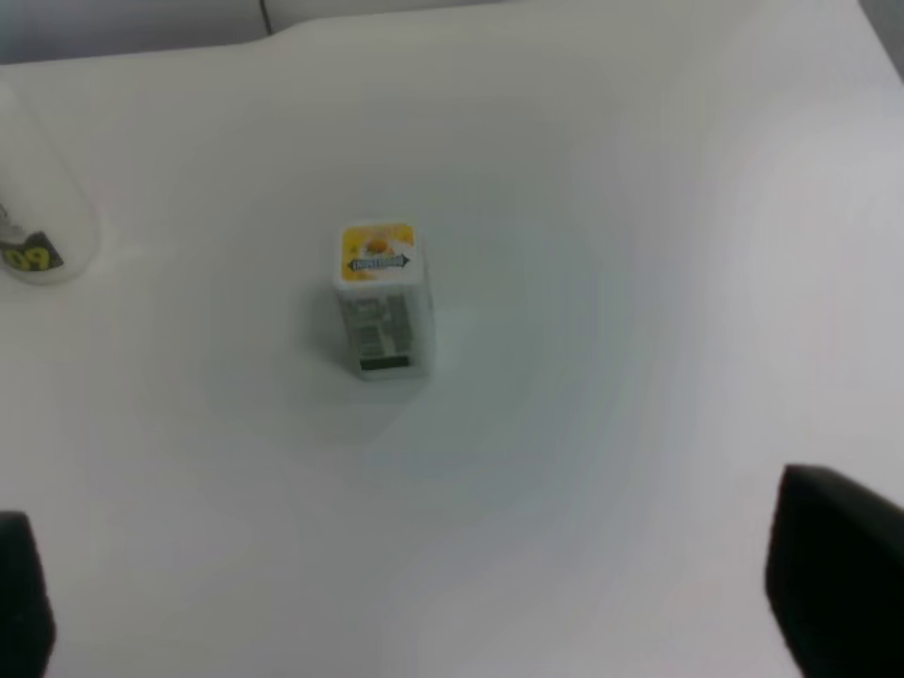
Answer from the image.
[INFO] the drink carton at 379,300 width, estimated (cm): 4.3
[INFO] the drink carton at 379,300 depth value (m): 0.390
